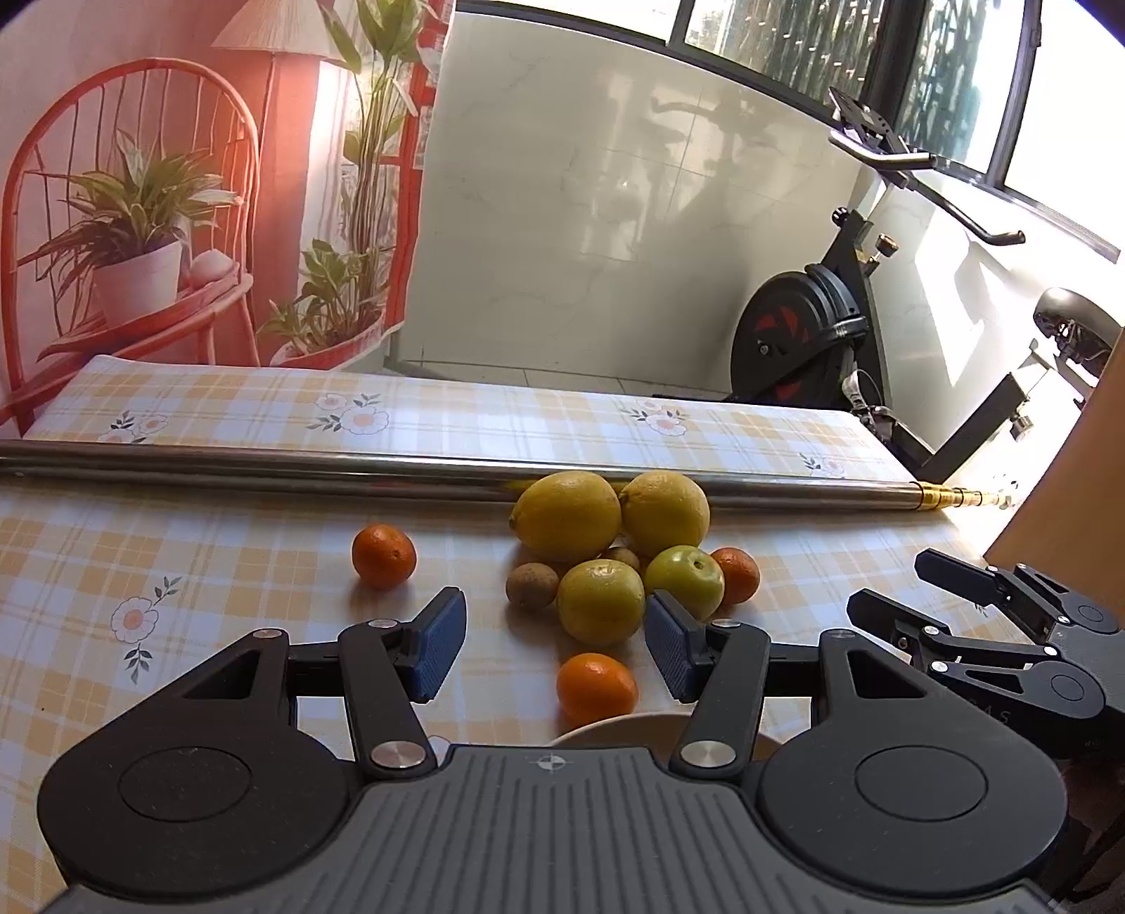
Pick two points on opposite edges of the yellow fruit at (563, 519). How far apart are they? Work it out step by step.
Physical span ≈ 6.0 cm
Endpoints: (525, 545), (611, 488)
Apparent span = √((611 − 525)² + (545 − 488)²) = 103 px
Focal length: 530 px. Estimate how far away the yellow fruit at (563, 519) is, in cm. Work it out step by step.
Distance = focal length × physical span / apparent span = 530 × 6.0 / 103 = 30.9 cm
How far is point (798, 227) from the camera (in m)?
1.380
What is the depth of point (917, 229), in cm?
106.2
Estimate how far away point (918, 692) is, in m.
0.065
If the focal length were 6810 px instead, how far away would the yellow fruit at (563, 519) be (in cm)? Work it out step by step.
Distance = focal length × physical span / apparent span = 6810 × 6.0 / 103 = 396.7 cm
